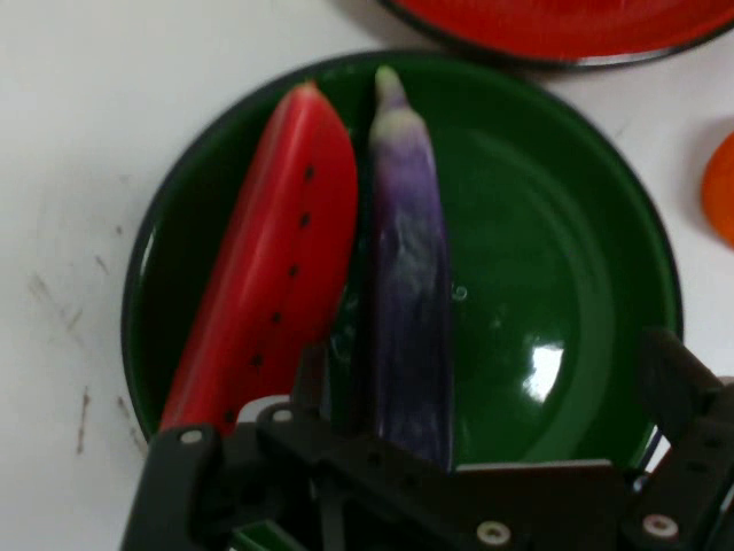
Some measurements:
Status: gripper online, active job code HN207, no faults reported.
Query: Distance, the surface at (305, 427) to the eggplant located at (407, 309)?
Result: 5.4 inches.
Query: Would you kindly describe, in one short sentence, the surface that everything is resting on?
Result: Everything is resting on a white surface with some scuff marks.
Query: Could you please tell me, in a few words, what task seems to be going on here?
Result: Picking or placing food items
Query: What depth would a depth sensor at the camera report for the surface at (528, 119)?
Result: 11.4 inches.
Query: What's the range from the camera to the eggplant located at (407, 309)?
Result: 10.4 inches.
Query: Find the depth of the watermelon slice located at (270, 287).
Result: 9.5 inches.
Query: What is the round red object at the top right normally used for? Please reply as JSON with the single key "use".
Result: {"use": "holding or serving food"}
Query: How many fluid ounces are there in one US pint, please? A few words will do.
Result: 16 fluid ounces
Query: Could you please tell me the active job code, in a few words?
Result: HN207
